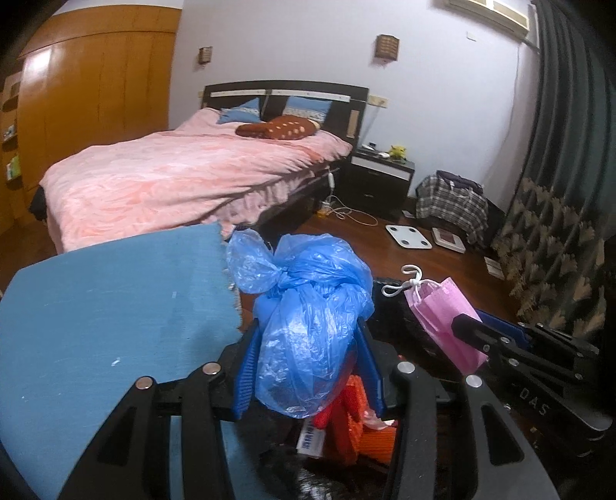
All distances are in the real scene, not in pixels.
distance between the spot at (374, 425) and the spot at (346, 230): 1.4m
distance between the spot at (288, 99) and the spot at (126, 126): 2.2m
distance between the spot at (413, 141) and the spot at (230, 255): 2.1m
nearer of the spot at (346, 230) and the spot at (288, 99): the spot at (346, 230)
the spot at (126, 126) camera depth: 2.0m
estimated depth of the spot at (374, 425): 0.3m
